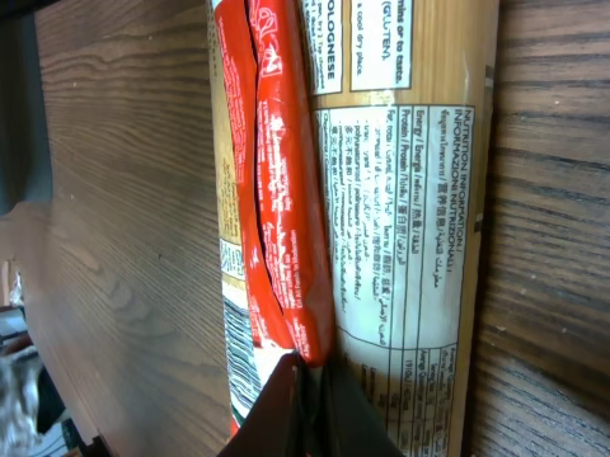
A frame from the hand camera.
Using depth, how far is point (x=502, y=324) from point (x=325, y=19)? Answer in centimetres. Answer in JSON. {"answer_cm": 7.7}
Using depth, how far is point (x=8, y=241) from point (x=508, y=272)? Answer in centimetres. Answer in JSON. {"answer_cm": 77.5}
Using depth, how far is point (x=93, y=281) from point (x=531, y=131)? Answer in centimetres. Answer in JSON. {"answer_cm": 35.6}
Looking at this photo, what's the depth of point (x=325, y=19)? Answer in centimetres. Answer in JSON. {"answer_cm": 7.8}
Camera distance of point (x=531, y=131)? Answer in centimetres. Answer in JSON. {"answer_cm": 8.4}
